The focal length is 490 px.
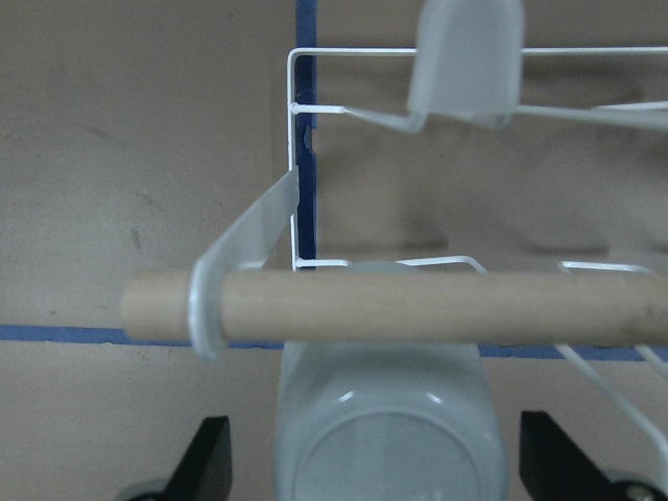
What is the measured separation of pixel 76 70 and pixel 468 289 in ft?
0.782

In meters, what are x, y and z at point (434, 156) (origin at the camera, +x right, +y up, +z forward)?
(0.050, 0.048, 0.245)

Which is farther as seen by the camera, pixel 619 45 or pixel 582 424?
pixel 582 424

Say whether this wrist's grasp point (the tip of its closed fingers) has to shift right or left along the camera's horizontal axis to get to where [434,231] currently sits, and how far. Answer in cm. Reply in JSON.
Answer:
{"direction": "right", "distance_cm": 4.0}

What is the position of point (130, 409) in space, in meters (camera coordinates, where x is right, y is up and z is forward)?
(-0.123, -0.095, 0.291)

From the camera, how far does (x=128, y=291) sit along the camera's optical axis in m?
0.086

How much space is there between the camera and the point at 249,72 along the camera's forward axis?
23.8 centimetres

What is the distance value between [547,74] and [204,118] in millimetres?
169

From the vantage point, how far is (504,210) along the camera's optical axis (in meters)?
0.251

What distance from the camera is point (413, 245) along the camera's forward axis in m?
0.257

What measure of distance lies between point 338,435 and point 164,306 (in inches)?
1.98

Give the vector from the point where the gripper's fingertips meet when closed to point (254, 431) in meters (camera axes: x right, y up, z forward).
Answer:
(-0.061, -0.051, 0.132)

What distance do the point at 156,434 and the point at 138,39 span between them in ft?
0.733

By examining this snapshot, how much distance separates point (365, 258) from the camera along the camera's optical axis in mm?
259

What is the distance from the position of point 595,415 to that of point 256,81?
264 mm

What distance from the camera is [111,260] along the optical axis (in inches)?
10.49

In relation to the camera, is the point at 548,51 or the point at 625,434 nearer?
the point at 548,51

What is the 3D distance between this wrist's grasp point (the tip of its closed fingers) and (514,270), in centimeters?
13.8

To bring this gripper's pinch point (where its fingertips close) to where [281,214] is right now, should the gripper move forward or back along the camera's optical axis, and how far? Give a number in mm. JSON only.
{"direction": "forward", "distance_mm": 73}

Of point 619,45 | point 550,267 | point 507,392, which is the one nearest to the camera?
point 619,45

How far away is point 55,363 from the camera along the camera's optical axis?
28.4 cm

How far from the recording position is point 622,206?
0.248 meters

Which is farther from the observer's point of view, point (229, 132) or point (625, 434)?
point (625, 434)

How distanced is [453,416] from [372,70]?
178 mm

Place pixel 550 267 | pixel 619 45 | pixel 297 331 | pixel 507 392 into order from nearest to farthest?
pixel 297 331
pixel 619 45
pixel 550 267
pixel 507 392

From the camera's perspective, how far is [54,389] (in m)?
0.289

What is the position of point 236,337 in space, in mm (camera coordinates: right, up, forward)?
(-17, -15, 85)
